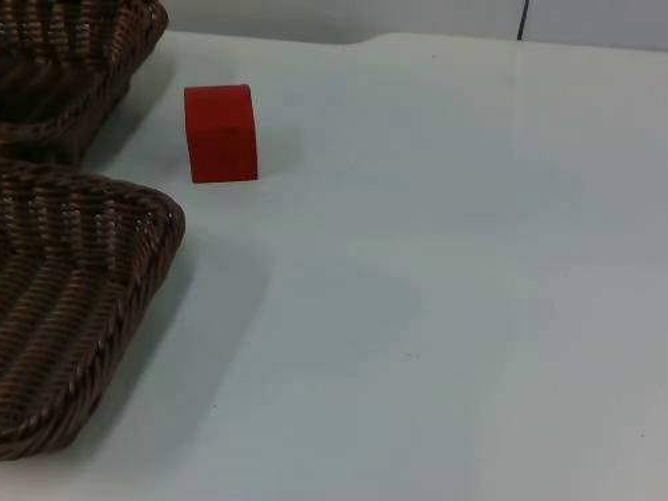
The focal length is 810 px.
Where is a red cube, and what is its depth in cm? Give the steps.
Position in the image: (222, 131)
Endpoints: (219, 85), (223, 181)
Apparent span = sqrt((223 - 219)**2 + (181 - 85)**2) = 96 px
Real span ~ 6.7 cm
Distance = focal length * real span / apparent span = 810 * 6.7 / 96 = 56.5 cm
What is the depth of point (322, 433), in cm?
45.5
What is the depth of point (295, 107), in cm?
66.0
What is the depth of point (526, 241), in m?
0.556
